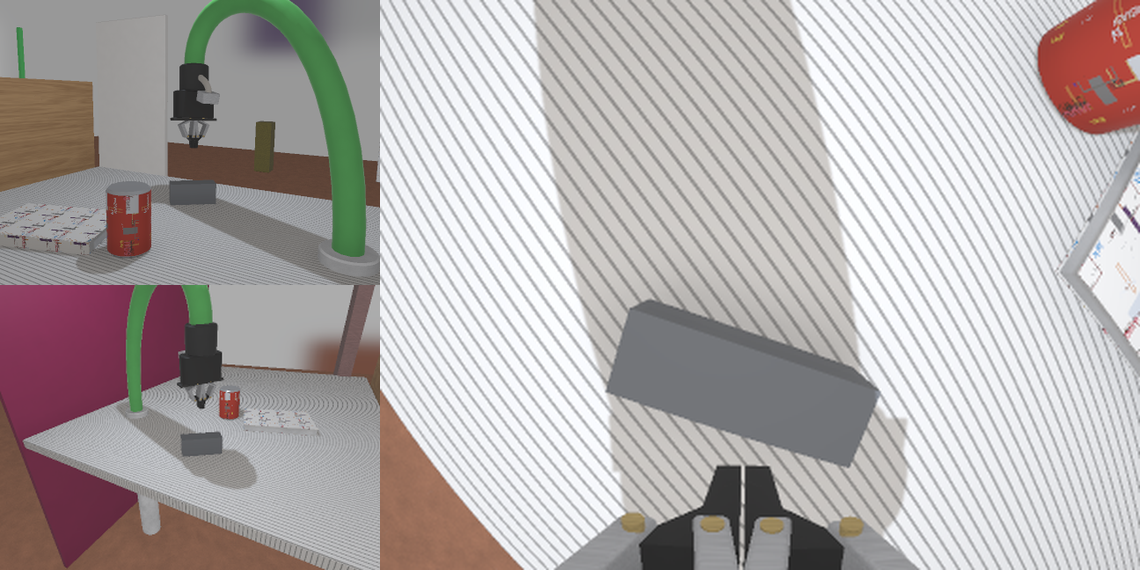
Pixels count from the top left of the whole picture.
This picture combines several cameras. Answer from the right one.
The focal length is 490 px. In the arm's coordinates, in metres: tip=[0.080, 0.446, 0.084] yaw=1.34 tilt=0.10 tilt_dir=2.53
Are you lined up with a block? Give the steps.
Block: pixel (741, 383)
Spot straight below the gripper: (737, 402)
Offset right in the image ≈ 0.003 m
Offset up in the image ≈ 0.007 m
Image right, in the arm's axes = (cos(yaw), sin(yaw)) = (cos(1.34), sin(1.34)) = (0.229, 0.973)
Image up, in the arm's axes = (-sin(yaw), cos(yaw)) = (-0.973, 0.229)
Move = offset right × image right + offset up × image up = 0.003 × (0.229, 0.973) + 0.007 × (-0.973, 0.229) = (-0.006, 0.005) m
New position = tip + move = (0.080, 0.446) + (-0.006, 0.005) = (0.074, 0.451) m
Distance to move = √((-0.006)² + 0.005²) = 0.008 m
Lined up (within 0.02 m)? 0.008 < 0.02, so yes
